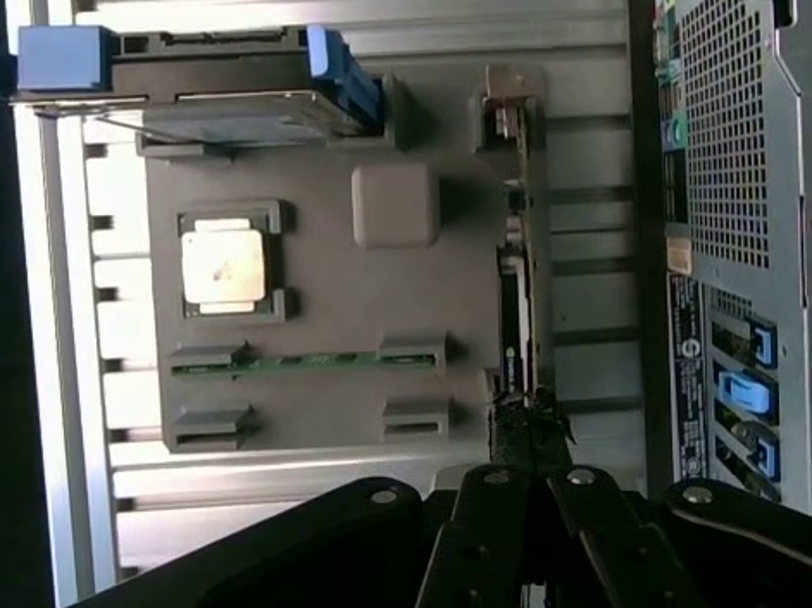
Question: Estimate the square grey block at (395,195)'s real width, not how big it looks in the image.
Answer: 1.2 inches

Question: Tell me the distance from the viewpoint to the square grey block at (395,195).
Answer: 9.1 inches

